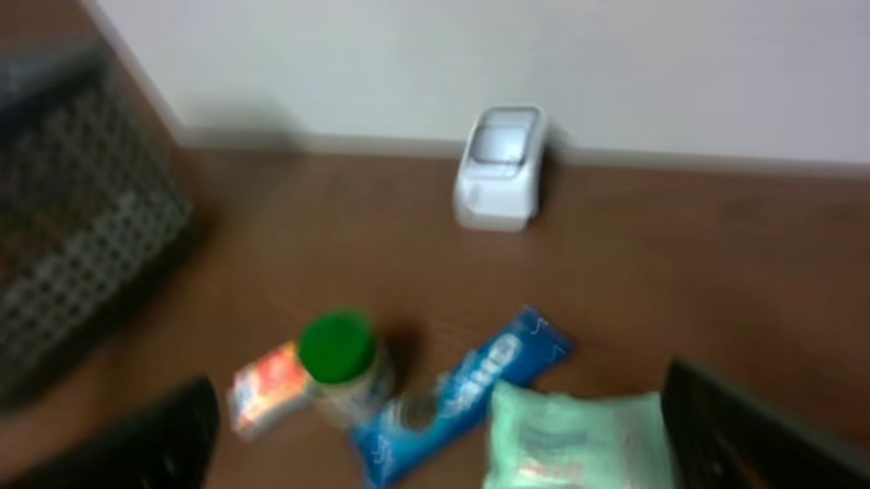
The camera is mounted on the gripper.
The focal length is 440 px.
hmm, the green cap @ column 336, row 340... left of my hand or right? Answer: Left
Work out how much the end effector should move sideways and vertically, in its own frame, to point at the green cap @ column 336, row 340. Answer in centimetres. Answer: Left by 7.8cm and down by 14.8cm
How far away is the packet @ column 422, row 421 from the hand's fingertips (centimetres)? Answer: Around 27.7cm
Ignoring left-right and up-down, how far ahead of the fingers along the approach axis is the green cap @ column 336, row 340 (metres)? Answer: Around 0.219m
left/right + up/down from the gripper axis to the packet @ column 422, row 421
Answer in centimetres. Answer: Left by 0.8cm and down by 20.4cm
